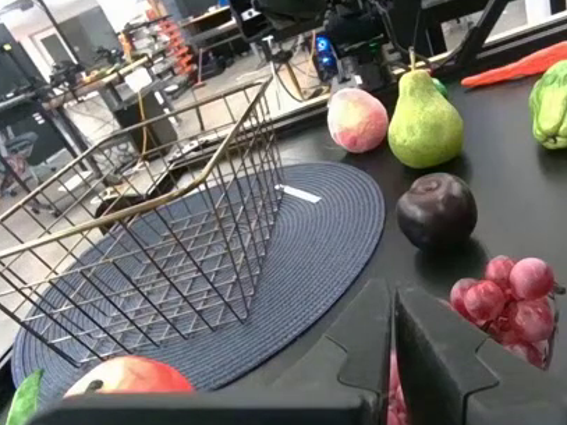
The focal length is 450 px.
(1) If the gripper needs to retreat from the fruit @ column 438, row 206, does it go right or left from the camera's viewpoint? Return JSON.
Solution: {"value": "left"}
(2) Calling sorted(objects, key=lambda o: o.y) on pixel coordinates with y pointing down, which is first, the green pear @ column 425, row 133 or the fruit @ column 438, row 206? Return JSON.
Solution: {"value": "the green pear"}
